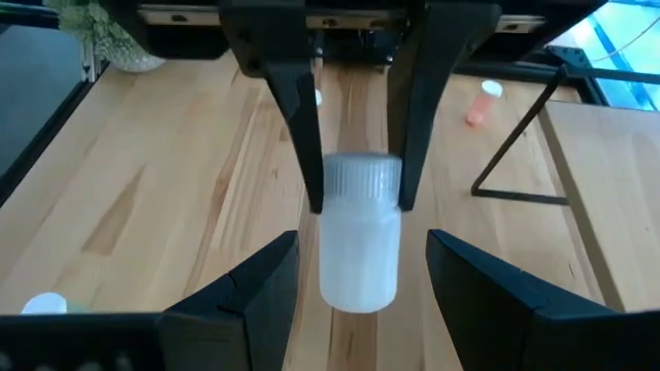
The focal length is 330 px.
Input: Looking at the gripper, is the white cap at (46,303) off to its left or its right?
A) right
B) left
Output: B
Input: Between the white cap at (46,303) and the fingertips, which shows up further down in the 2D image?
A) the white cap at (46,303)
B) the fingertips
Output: A
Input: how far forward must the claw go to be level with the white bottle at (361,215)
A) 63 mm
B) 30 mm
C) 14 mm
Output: C
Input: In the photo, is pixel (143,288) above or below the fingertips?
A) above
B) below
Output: B
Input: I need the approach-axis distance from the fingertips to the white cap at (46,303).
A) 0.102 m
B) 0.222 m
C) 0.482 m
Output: A
